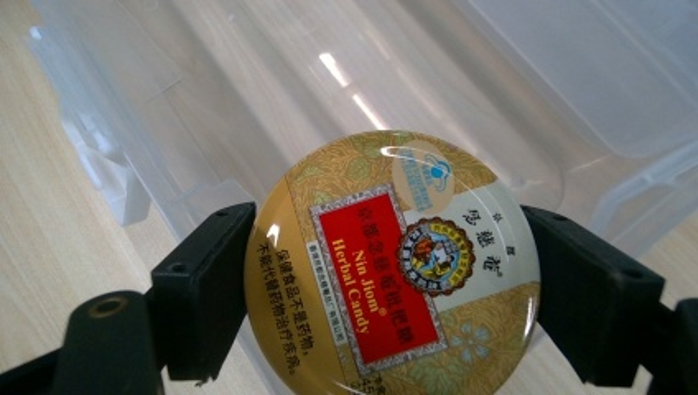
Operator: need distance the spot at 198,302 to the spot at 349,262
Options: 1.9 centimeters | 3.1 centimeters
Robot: 3.1 centimeters
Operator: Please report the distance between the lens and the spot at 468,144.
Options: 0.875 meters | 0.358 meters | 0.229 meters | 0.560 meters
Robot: 0.229 meters
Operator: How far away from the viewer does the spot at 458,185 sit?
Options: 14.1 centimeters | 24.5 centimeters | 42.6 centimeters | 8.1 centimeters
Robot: 8.1 centimeters
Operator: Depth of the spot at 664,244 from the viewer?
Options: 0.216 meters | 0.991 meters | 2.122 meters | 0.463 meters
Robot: 0.216 meters
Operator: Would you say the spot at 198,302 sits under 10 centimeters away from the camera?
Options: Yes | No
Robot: Yes
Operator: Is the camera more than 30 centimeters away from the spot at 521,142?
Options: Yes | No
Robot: No
